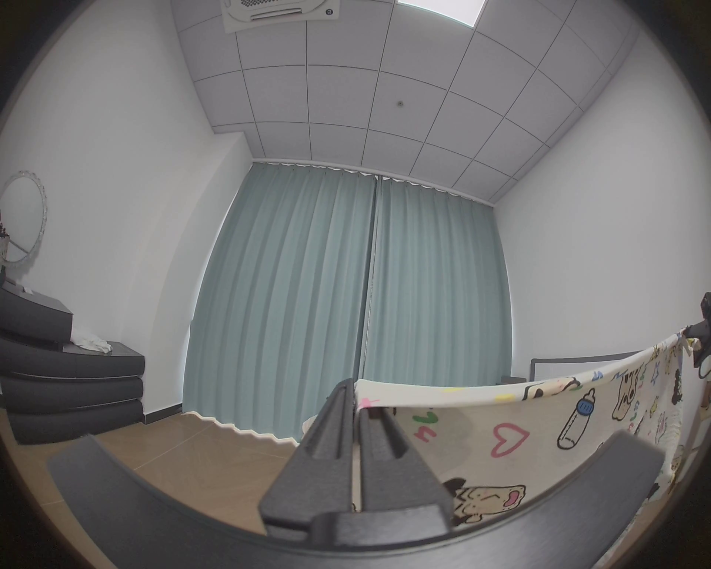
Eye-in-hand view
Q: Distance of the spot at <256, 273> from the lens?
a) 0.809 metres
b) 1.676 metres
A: b
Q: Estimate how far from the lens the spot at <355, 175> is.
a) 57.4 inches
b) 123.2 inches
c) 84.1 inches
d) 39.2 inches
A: c
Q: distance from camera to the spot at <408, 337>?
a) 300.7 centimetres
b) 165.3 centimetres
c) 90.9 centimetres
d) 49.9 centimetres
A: b
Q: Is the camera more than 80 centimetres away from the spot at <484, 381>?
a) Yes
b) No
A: a
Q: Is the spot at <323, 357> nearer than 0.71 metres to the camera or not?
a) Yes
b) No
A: b
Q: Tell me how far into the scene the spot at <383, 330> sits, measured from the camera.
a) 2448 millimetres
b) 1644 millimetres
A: b
